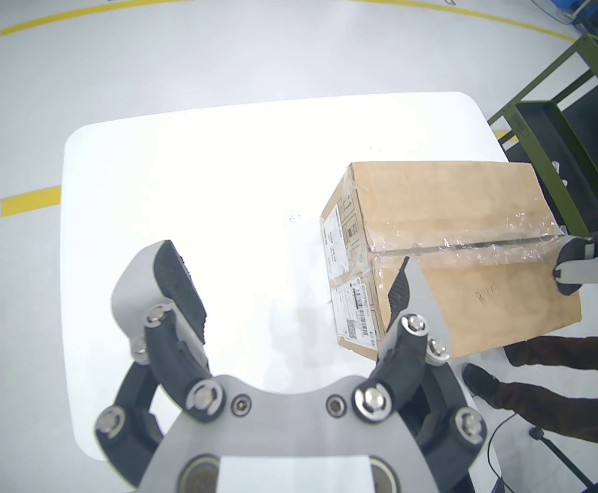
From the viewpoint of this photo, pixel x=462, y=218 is 27.8 centimeters away.
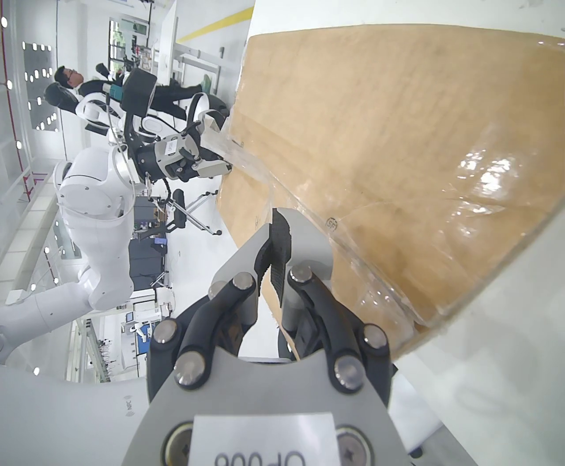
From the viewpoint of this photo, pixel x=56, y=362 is 433.1 centimeters away.
